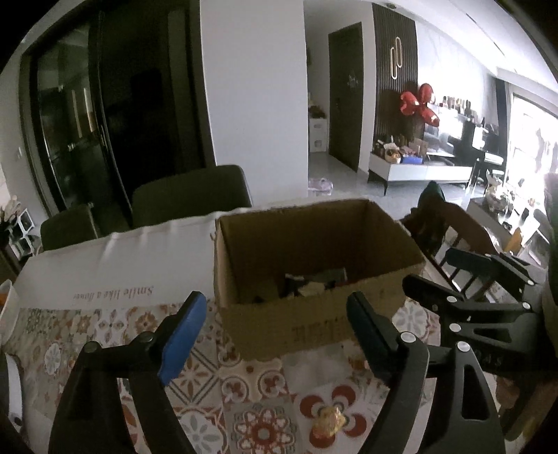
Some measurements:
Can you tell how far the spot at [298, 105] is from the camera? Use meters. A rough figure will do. 1.13
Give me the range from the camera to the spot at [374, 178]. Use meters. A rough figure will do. 2.34
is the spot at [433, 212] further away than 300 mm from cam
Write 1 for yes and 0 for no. 1
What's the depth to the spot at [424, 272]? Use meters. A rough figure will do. 0.37
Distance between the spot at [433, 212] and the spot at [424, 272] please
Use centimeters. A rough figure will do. 28
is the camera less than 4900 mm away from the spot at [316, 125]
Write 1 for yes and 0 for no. 1
